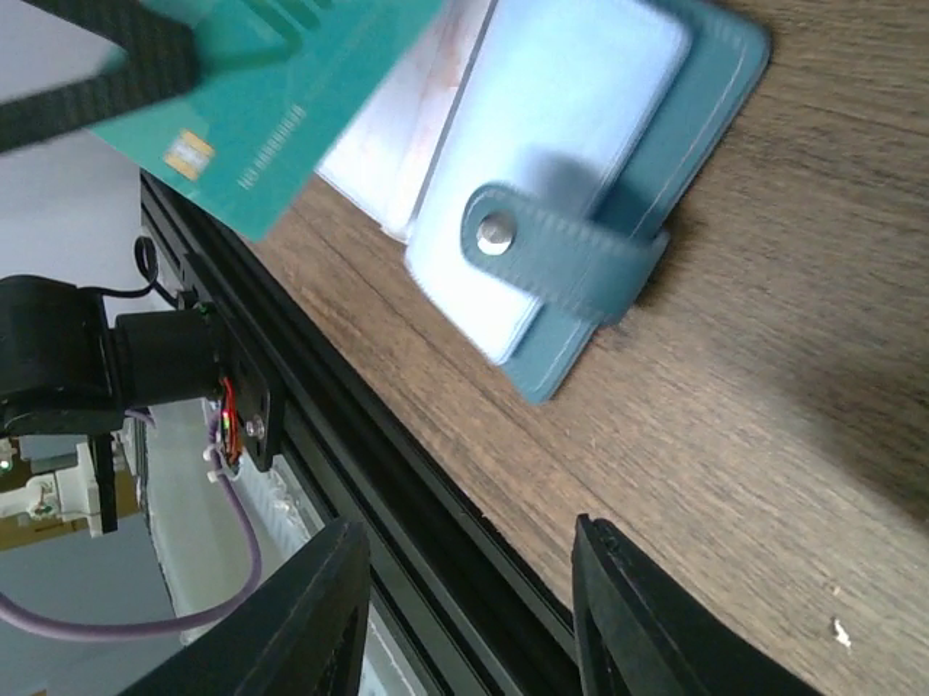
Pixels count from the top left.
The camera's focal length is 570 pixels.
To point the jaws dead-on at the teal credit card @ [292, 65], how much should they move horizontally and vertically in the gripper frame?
Move 4.6 cm left and 7.6 cm up.

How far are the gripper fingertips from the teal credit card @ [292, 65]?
It's 12.5 cm.

